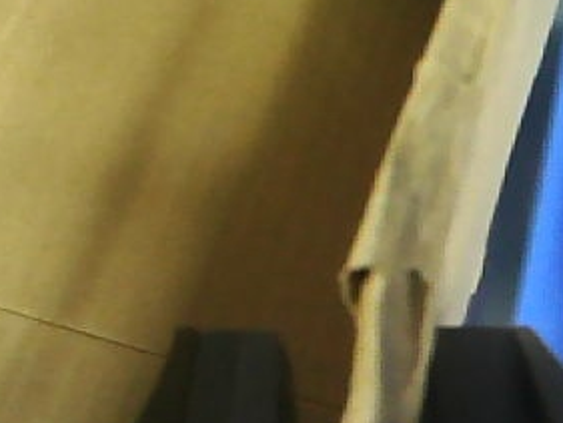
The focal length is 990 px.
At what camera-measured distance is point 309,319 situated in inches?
11.59

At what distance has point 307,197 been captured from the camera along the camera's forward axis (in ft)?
1.03

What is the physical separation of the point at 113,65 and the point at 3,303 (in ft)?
0.29

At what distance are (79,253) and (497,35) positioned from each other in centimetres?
21.9

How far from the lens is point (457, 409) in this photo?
98 mm

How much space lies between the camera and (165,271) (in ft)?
1.02

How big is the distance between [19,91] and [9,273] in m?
0.07

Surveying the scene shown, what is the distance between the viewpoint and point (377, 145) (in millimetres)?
317

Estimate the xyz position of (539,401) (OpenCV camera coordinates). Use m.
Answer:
(0.025, 0.018, 0.096)

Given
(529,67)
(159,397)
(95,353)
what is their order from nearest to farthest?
(159,397) < (529,67) < (95,353)

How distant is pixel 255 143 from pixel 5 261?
0.282 feet

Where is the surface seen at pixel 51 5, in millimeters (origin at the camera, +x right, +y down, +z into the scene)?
(-82, -74, 357)

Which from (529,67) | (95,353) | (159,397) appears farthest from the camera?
(95,353)

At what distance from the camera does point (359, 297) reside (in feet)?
0.33

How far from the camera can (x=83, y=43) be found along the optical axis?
1.145ft

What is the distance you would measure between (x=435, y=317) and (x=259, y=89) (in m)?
0.23

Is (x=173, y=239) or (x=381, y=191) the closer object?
(x=381, y=191)

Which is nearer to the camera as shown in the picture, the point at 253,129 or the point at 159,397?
the point at 159,397

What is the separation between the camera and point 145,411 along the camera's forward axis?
0.10 metres

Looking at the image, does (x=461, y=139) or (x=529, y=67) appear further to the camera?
(x=529, y=67)

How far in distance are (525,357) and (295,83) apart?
0.24 m

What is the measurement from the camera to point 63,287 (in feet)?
1.03

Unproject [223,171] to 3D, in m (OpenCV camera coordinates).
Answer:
(-0.019, -0.013, 0.323)
